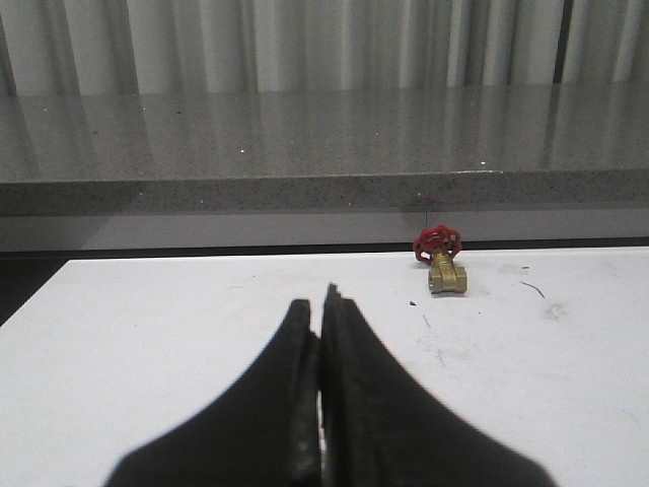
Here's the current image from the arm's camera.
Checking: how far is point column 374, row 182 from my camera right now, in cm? It's roughly 55.5 centimetres from the lens.
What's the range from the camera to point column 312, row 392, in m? 0.090 metres from the camera.
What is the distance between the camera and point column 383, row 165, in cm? Around 58.2 centimetres.
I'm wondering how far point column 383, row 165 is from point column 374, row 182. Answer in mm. I'd say 36 millimetres.
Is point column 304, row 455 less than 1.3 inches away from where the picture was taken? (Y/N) N.
